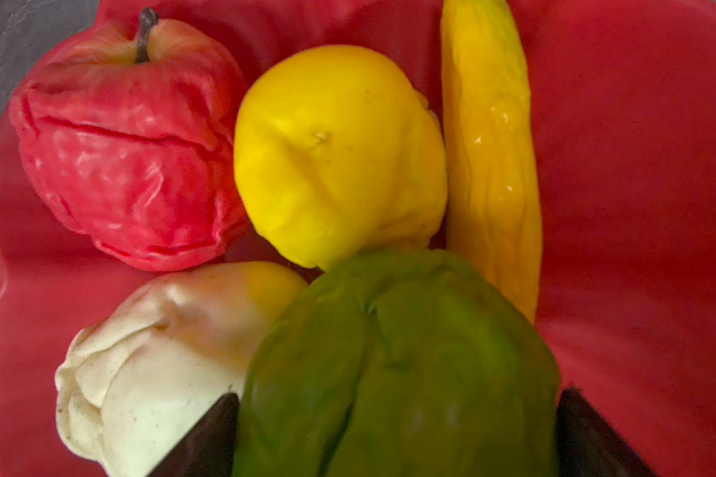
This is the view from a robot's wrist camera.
Operator: distance camera the yellow round fruit located at (x=335, y=155)
[inches]
Robot: 4.3
Operator: From the jaws, how far left or right is the red apple? [inches] Use signs: + is right.
Robot: -2.6
Operator: What is the vertical displacement of the green fruit located at (x=394, y=323) from the gripper axis in the end effector's frame? [inches] Count down as positive.
Robot: -1.1
Operator: How far forward is the red apple, measured from the fingertips along where the gripper points? [inches]
Robot: 1.6
Operator: TCP to the banana, side/vertical/depth components? [inches] Use signs: + is right and down and forward.
Robot: +1.2, -1.8, +2.2
Operator: Distance the end effector must still advance to draw level with the pale lumpy fruit located at (x=142, y=373)? [inches]
Robot: 0.7
Operator: up or down, tool frame, gripper line to the yellow round fruit located at (x=335, y=155), how far
[inches] Count down as positive.
Robot: -1.7
Operator: Relative to my gripper, is the pale lumpy fruit located at (x=142, y=373) on the left or the right?
Robot: left
